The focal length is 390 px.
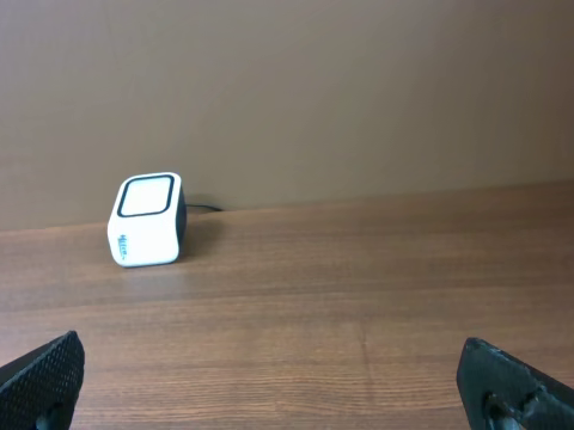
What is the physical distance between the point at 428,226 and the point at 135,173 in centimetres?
45.0

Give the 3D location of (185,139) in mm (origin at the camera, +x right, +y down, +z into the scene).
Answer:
(-155, -117, 590)

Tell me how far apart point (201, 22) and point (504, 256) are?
0.48m

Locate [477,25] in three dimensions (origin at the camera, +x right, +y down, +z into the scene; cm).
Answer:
(25.8, -25.6, 53.0)

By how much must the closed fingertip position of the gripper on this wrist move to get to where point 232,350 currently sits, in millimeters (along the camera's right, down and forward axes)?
(-46, 91, 263)

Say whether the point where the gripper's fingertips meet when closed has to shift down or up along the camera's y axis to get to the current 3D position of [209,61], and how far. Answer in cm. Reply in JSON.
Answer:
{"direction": "up", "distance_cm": 25.1}

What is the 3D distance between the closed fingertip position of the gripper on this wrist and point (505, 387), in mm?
50

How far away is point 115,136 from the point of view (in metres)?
0.59

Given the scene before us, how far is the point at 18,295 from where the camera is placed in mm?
467

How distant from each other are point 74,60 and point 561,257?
0.67 metres

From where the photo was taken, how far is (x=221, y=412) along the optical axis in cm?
29.8

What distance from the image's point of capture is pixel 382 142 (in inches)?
23.55

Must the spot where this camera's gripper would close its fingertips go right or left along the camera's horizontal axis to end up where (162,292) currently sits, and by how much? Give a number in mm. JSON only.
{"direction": "left", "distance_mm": 143}

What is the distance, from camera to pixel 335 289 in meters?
0.43

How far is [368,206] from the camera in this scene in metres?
0.61

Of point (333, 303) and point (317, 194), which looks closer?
point (333, 303)

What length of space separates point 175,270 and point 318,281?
0.602 feet

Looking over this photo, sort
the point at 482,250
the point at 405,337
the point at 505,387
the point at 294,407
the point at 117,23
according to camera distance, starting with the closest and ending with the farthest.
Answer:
the point at 505,387 < the point at 294,407 < the point at 405,337 < the point at 482,250 < the point at 117,23

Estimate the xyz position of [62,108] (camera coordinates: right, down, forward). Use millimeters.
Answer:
(-336, -160, 564)

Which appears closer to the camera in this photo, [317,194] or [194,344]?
[194,344]

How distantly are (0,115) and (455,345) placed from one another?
677mm

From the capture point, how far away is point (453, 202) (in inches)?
23.65

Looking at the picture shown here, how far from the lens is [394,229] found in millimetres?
538

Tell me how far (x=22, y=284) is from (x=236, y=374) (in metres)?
0.34

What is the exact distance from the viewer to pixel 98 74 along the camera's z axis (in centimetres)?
54.5

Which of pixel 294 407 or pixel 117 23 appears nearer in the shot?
pixel 294 407

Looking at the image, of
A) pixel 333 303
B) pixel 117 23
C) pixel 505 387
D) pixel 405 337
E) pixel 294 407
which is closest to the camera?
pixel 505 387
